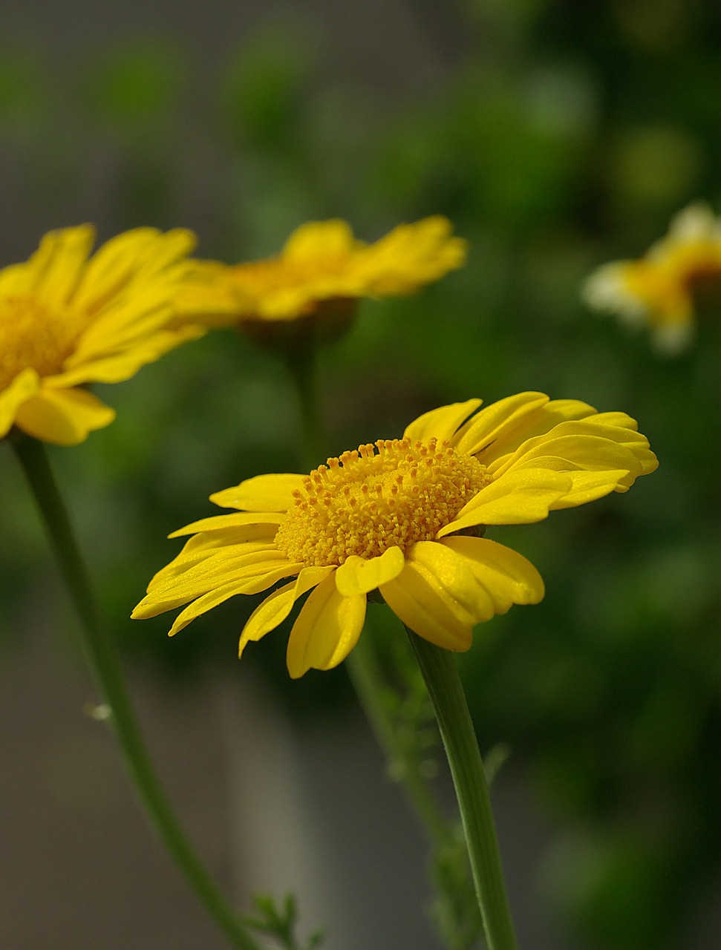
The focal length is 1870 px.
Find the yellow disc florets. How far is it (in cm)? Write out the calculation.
Location: (378, 501)
Opposite edges: (275, 539), (480, 464)
Apparent size = √((480 − 275)² + (539 − 464)²) = 218 px
Physical size ≈ 2.2 cm
Distance from the camera = focal length × physical size / apparent size = 1870 × 2.2 / 218 = 18.9 cm
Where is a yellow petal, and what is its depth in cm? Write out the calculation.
Location: (572, 452)
Opposite edges: (488, 467), (644, 450)
Apparent size = √((644 − 488)² + (467 − 450)²) = 157 px
Physical size ≈ 1.5 cm
Distance from the camera = focal length × physical size / apparent size = 1870 × 1.5 / 157 = 17.9 cm
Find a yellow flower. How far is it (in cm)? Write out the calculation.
Location: (403, 525)
Opposite edges: (136, 617), (646, 441)
Apparent size = √((646 − 136)² + (617 − 441)²) = 540 px
Physical size ≈ 5.3 cm
Distance from the camera = focal length × physical size / apparent size = 1870 × 5.3 / 540 = 18.4 cm
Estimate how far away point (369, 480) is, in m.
0.193
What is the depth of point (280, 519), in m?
0.194
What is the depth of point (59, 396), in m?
0.219
